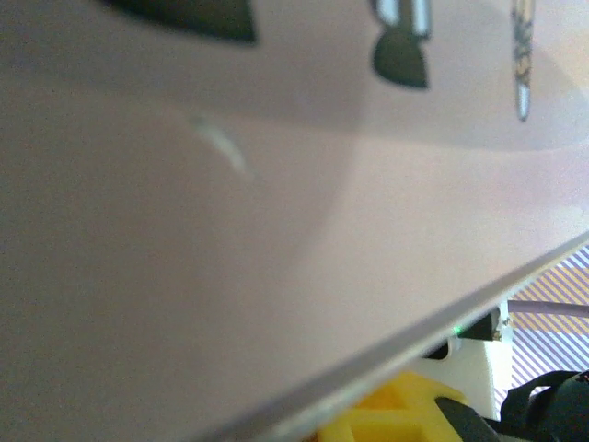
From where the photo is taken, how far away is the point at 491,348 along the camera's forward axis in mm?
177

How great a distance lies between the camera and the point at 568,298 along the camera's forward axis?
1.544 ft

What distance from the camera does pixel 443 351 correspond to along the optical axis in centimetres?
17.8

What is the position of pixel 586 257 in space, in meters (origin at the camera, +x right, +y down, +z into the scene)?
(0.385, 0.045, 0.462)

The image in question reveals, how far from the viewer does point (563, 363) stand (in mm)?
478

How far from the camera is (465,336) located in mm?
174

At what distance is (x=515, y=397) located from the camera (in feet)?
0.686

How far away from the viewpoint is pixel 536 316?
0.482 metres

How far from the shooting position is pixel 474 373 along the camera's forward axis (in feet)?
0.576

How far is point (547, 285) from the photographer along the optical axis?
1.567 ft
